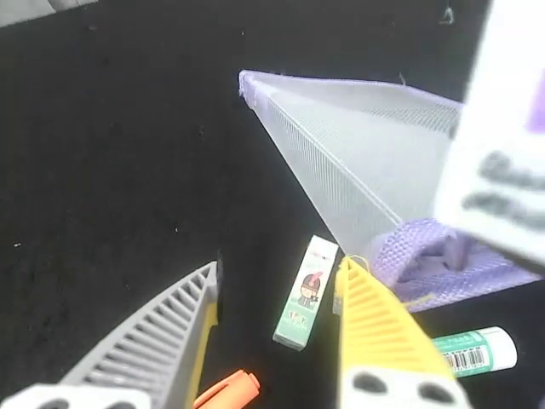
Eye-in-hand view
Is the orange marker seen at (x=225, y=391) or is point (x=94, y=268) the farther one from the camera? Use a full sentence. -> Between the orange marker seen at (x=225, y=391) and point (x=94, y=268), the greater distance from the camera belongs to point (x=94, y=268).
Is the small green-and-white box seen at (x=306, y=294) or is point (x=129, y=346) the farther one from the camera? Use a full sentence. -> Between the small green-and-white box seen at (x=306, y=294) and point (x=129, y=346), the greater distance from the camera belongs to the small green-and-white box seen at (x=306, y=294).
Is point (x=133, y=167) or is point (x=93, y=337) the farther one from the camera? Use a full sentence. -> Between point (x=133, y=167) and point (x=93, y=337), the greater distance from the camera belongs to point (x=133, y=167).
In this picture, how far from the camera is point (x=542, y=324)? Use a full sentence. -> The estimated depth of point (x=542, y=324) from the camera is 211 millimetres.
